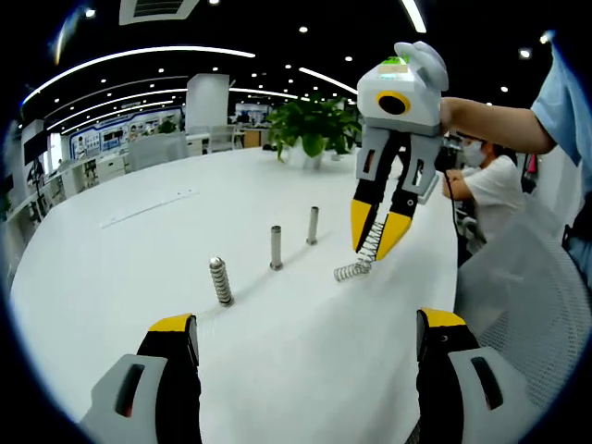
Estimate how far from the lens the spot at pixel <247, 153> is. No need to be exact. -> The camera is 101 centimetres from the spot at pixel <247, 153>.
camera to the spot at pixel <264, 103> distance pls
No need to be exact. -> Its depth is about 542 centimetres.
Compute the norm of the vector from the spot at pixel <178, 203> to the spot at pixel <264, 103>. No need to be exact. -> roughly 644 centimetres
dist the spot at pixel <327, 181> to the spot at pixel <446, 190>? No need to be exact. -> Just about 54 centimetres.
Depth to the spot at pixel <327, 181>, please. No need to be exact. -> About 61 centimetres.
Let me check the distance from the spot at pixel <395, 373> to the spot at pixel <247, 153>. No need to be exact. -> I get 110 centimetres.
